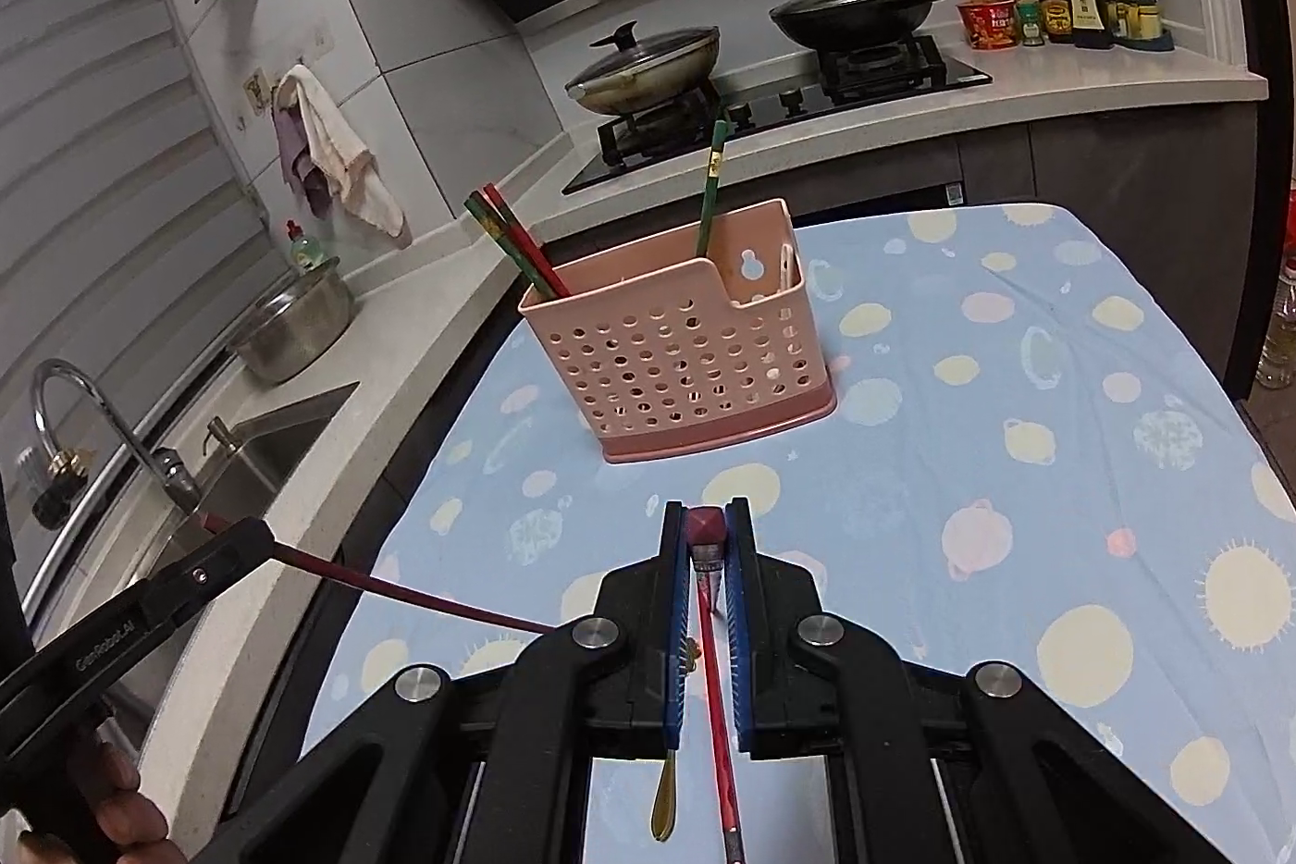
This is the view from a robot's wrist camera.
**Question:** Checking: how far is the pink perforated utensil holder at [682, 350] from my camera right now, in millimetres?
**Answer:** 371 millimetres.

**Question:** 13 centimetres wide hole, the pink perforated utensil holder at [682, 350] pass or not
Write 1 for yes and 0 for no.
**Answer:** 0

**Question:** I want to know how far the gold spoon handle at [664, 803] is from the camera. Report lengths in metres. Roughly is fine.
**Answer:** 0.22 metres.

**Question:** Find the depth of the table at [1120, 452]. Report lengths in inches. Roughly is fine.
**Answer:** 11 inches.

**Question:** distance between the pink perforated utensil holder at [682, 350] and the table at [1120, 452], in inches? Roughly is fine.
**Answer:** 11 inches.

